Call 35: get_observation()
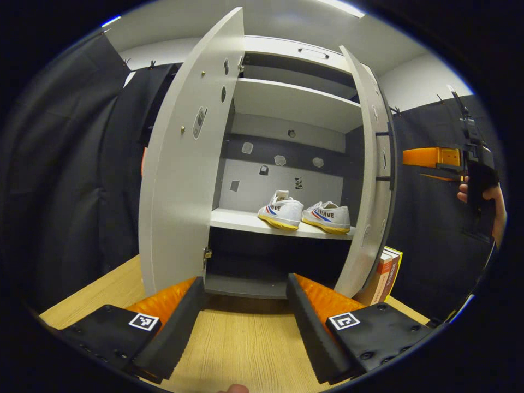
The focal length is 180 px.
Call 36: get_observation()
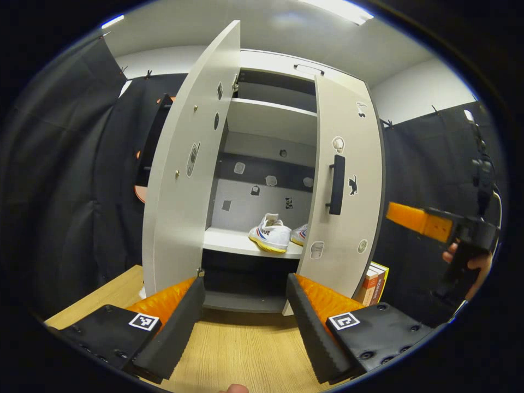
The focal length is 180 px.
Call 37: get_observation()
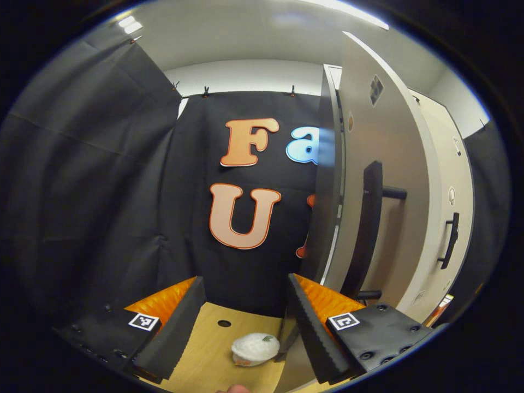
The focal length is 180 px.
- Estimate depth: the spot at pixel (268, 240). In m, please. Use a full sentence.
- Looking through the camera, the spot at pixel (268, 240) is about 0.722 meters away.
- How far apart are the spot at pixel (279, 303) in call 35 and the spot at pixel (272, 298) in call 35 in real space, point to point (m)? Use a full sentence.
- Measured in 3D, the distance from the spot at pixel (279, 303) in call 35 to the spot at pixel (272, 298) in call 35 is 0.166 meters.
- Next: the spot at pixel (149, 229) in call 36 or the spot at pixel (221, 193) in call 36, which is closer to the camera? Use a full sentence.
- Depth-wise, of the spot at pixel (149, 229) in call 36 and the spot at pixel (221, 193) in call 36, the nearer is the spot at pixel (149, 229) in call 36.
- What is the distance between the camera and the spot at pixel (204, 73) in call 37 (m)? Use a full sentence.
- The camera is separated from the spot at pixel (204, 73) in call 37 by 0.807 meters.
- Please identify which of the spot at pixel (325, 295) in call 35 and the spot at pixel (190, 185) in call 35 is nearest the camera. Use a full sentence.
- Between the spot at pixel (325, 295) in call 35 and the spot at pixel (190, 185) in call 35, the lens is nearest to the spot at pixel (325, 295) in call 35.
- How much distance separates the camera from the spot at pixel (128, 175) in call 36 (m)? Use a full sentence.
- From the lens, the spot at pixel (128, 175) in call 36 is about 0.694 meters away.
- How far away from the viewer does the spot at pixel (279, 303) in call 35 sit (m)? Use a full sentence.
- The estimated depth of the spot at pixel (279, 303) in call 35 from the camera is 0.488 meters.
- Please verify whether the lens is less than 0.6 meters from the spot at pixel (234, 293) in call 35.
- Yes.
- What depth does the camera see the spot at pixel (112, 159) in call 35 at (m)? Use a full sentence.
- Relative to the camera, the spot at pixel (112, 159) in call 35 sits at a depth of 0.611 meters.
